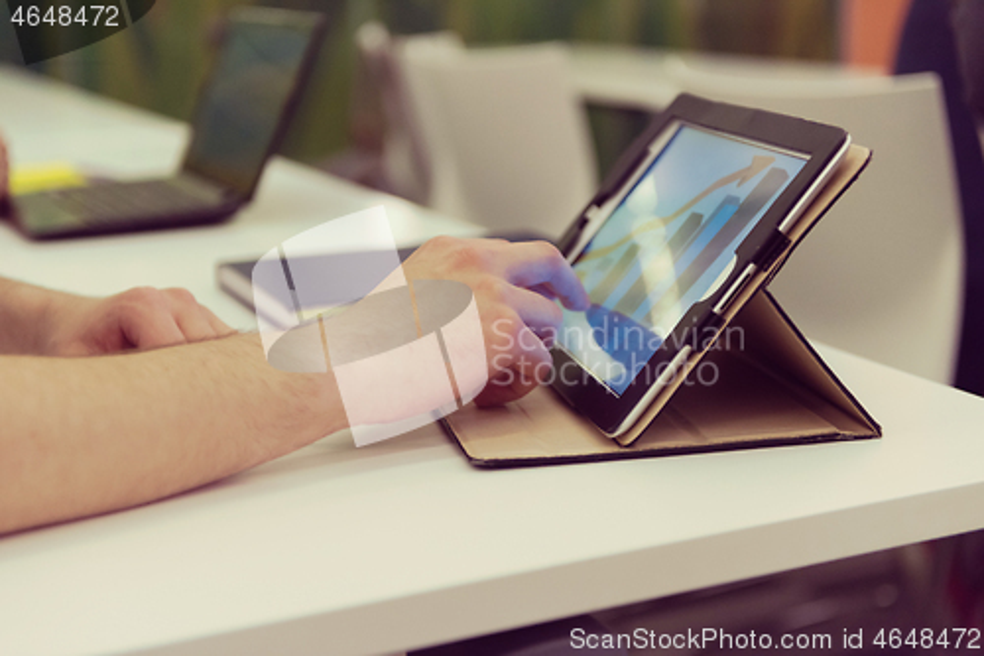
In this image, the depth of the tablet case at pixel (x=701, y=398) is roughly 31.5 inches.
Between the spot at (x=536, y=560) and the tablet at pixel (x=681, y=245), the more distant from the lens is the tablet at pixel (x=681, y=245).
From the look of it, the tablet screen at pixel (x=670, y=247) is 31.2 inches from the camera.
The spot at (x=750, y=247) has a depth from the camera of 28.9 inches.
The scene depth at the spot at (x=483, y=412) is 31.4 inches.
